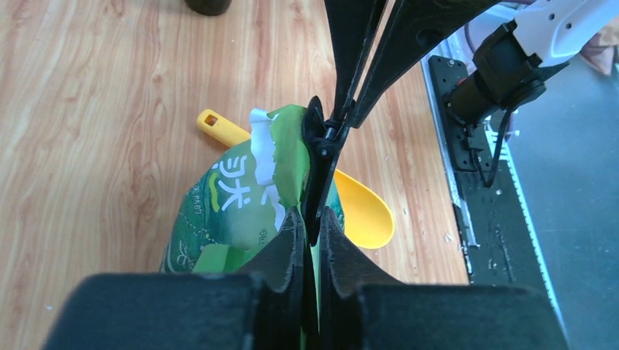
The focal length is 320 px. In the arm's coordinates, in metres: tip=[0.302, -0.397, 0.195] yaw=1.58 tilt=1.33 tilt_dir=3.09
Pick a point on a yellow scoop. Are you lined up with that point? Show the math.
Yellow scoop: at (368, 222)
Going straight down, the gripper lands at: (263, 269)
Error right in the image ~ 0.094 m
Error up in the image ~ 0.044 m
Image right, in the arm's axes = (cos(yaw), sin(yaw)) = (cos(1.58), sin(1.58)) = (-0.009, 1.000)
Image up, in the arm's axes = (-sin(yaw), cos(yaw)) = (-1.000, -0.009)
Move = error right * image right + error up * image up = 0.094 * (-0.009, 1.000) + 0.044 * (-1.000, -0.009) = (-0.045, 0.094) m
New position = tip + move = (0.302, -0.397) + (-0.045, 0.094) = (0.257, -0.303) m
Distance to move = sqrt((-0.045)**2 + 0.094**2) = 0.104 m
Lined up (within 0.02 m)? 0.104 >= 0.02, so no
